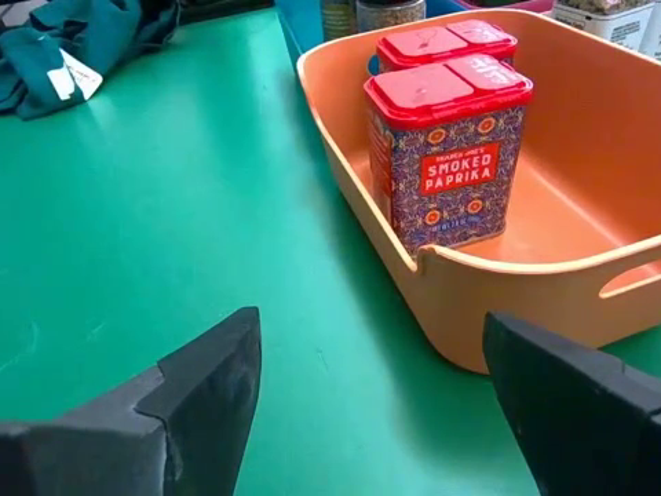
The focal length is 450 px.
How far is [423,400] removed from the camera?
186 millimetres

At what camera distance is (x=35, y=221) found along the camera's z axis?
309mm

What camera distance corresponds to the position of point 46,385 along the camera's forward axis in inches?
8.42

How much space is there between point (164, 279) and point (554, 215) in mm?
221

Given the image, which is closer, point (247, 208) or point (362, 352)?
point (362, 352)

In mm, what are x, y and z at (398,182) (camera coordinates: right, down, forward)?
(31, -29, 203)

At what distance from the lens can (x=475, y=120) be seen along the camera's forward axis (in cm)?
18.7

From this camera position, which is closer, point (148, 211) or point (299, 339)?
point (299, 339)

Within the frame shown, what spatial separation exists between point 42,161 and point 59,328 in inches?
7.83

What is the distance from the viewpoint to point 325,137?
233mm

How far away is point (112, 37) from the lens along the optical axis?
484mm

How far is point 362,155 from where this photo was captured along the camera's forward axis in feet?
0.99

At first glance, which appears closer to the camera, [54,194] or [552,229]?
[552,229]

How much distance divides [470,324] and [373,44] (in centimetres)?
19.0

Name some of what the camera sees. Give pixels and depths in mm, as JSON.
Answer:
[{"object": "red paprika tins", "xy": [446, 131], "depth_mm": 187}, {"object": "orange tray", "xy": [548, 288], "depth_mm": 123}]

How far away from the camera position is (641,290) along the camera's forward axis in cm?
14.2

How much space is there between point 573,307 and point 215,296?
174 millimetres

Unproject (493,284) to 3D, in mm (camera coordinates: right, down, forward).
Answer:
(45, 10, 124)
